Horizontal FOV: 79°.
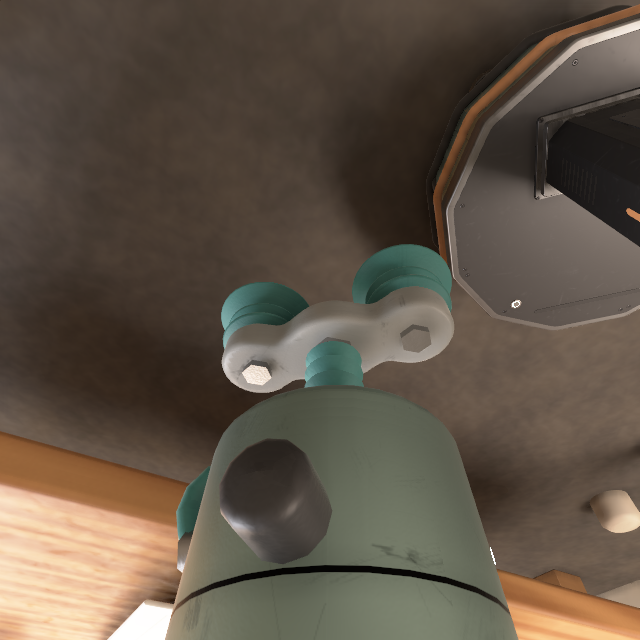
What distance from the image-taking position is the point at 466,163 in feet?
2.12

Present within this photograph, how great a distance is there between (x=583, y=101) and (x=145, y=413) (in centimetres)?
151.3

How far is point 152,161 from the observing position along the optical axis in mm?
893

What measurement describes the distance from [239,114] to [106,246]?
504mm

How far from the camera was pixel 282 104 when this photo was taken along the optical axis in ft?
2.69

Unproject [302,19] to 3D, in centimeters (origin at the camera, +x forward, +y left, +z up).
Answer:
(73.4, 3.3, 57.2)

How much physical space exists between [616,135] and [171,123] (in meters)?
0.81

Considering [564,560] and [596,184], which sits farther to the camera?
[564,560]

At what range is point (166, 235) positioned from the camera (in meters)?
1.00

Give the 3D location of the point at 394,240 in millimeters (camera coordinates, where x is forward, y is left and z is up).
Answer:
(1005, -194, 207)

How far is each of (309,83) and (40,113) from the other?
58.7 centimetres

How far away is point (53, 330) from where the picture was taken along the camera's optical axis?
1.20 meters

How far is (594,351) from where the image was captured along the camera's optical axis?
4.019ft

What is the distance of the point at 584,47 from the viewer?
548mm

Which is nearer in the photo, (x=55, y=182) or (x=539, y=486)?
(x=55, y=182)

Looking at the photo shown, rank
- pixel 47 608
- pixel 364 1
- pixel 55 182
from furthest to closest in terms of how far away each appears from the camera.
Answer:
pixel 55 182 → pixel 364 1 → pixel 47 608

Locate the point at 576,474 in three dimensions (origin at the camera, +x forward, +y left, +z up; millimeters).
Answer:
(1641, -1092, -658)

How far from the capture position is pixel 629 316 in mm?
1141

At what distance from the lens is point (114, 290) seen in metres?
1.11

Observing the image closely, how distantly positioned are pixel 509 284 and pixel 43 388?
4.959ft

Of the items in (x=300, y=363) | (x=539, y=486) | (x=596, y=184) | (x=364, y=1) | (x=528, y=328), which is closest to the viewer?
(x=300, y=363)

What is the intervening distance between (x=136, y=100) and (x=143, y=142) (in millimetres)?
83

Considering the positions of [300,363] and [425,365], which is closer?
[300,363]
